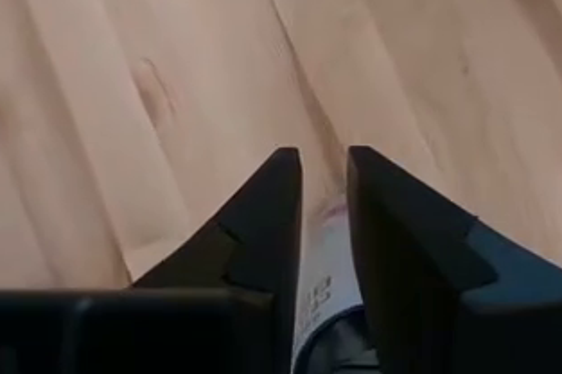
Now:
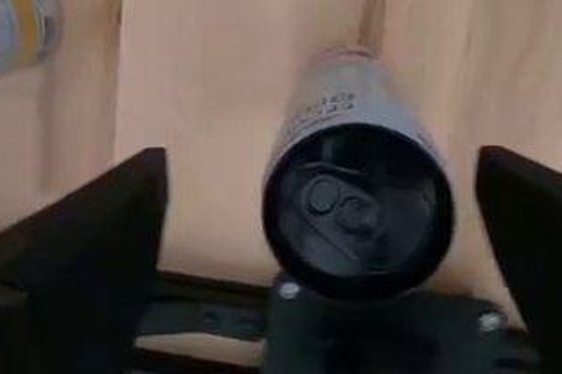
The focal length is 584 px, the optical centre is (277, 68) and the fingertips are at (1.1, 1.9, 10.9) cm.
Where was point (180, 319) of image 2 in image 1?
out of view
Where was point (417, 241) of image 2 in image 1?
out of view
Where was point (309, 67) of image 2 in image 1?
[310, 237]
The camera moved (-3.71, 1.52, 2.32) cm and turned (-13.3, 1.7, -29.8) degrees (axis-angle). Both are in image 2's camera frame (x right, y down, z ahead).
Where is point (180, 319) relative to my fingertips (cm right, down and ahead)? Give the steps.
Same point in image 1: out of view, so can't triangulate
Estimated depth ≈ 32.5 cm
Right of the camera = (x − centre x) × depth / focal length = (180 − 277) × 32.5 / 584 = -5.4 cm
Down from the camera = (y − centre y) × depth / focal length = (319 − 68) × 32.5 / 584 = 14.0 cm
Offset = (right, down, depth) − fingertips = (-5.4, 14.0, 32.5) − (1.1, 1.9, 10.9) = (-6.5, 12.1, 21.6) cm
Between the fingers? no
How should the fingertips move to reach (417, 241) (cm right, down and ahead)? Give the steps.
Same point in image 1: out of view, so can't triangulate
Estimated depth ≈ 16.1 cm
Right of the camera = (x − centre x) × depth / focal length = (417 − 277) × 16.1 / 584 = 3.9 cm
Down from the camera = (y − centre y) × depth / focal length = (241 − 68) × 16.1 / 584 = 4.8 cm
Offset = (right, down, depth) − fingertips = (3.9, 4.8, 16.1) − (1.1, 1.9, 10.9) = (2.8, 2.9, 5.2) cm
Between the fingers? no
